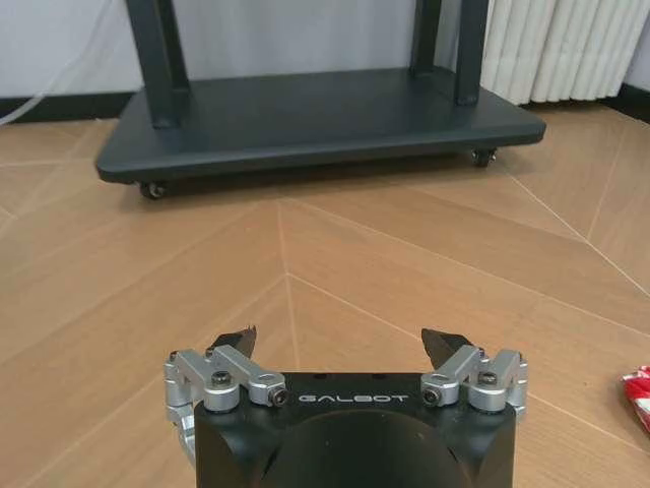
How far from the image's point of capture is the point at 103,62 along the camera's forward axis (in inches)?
33.87

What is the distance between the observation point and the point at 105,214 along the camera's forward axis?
0.590 metres

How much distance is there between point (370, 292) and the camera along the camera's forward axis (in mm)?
449

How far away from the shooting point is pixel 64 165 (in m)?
0.730

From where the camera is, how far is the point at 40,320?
1.378ft

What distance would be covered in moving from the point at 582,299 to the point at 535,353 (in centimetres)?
11.0

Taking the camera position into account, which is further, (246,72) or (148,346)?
(246,72)

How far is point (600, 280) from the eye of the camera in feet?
1.506

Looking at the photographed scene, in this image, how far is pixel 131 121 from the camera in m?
0.663

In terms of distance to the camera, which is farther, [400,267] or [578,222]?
[578,222]

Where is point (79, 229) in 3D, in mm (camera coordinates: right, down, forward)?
(-340, -26, 558)

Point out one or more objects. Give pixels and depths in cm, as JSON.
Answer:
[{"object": "wrapper", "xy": [639, 394], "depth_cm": 31.4}]

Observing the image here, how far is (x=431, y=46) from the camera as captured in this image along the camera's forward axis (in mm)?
828

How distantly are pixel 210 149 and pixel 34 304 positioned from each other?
11.43 inches

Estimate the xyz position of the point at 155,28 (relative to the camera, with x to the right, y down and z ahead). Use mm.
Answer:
(-238, -318, 570)

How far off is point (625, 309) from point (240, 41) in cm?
85.7

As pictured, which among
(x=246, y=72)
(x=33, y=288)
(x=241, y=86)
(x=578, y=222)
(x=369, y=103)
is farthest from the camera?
(x=246, y=72)

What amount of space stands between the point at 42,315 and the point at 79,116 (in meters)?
0.668
